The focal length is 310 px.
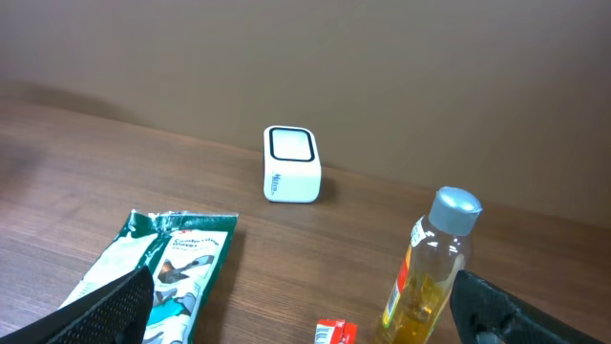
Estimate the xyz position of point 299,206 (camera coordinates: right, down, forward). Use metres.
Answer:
(-0.005, 0.056, 0.488)

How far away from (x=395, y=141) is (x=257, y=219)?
30.9 cm

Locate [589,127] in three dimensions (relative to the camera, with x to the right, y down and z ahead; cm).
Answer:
(47.0, -7.2, 50.3)

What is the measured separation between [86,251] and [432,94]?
0.554 m

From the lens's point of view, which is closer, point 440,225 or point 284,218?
point 440,225

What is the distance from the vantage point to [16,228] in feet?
1.175

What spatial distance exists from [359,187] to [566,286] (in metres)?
0.319

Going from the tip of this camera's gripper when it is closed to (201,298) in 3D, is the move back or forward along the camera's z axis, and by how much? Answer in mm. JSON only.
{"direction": "forward", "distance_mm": 187}

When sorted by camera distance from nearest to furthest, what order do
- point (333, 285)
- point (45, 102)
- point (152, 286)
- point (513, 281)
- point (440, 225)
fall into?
1. point (152, 286)
2. point (440, 225)
3. point (333, 285)
4. point (513, 281)
5. point (45, 102)

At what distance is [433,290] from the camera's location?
23.2 centimetres

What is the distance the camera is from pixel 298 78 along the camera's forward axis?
22.91 inches

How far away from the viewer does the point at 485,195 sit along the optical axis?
58.9 centimetres

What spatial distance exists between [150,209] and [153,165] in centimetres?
14.2

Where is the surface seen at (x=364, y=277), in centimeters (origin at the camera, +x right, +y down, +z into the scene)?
(7.2, 12.5, 36.3)

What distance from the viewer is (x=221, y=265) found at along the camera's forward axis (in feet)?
1.079

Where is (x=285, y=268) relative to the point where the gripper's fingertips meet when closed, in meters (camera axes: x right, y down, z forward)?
(-0.019, 0.078, 0.264)

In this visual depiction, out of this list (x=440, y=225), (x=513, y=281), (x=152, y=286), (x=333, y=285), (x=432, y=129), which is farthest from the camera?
(x=432, y=129)

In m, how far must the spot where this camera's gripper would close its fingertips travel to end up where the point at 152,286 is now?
0.047

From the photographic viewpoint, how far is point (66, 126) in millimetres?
644

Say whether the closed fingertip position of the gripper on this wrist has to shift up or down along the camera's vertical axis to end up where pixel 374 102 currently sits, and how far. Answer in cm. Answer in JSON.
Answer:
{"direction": "up", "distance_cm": 16.1}

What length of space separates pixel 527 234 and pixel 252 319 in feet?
1.535

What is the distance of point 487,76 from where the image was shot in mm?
507

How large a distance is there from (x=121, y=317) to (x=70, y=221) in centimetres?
39.0

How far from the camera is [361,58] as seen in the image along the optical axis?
541 millimetres

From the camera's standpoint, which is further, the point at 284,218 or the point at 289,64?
the point at 289,64

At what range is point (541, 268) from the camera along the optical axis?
1.395 feet

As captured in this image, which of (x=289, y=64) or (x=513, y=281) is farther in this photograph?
(x=289, y=64)
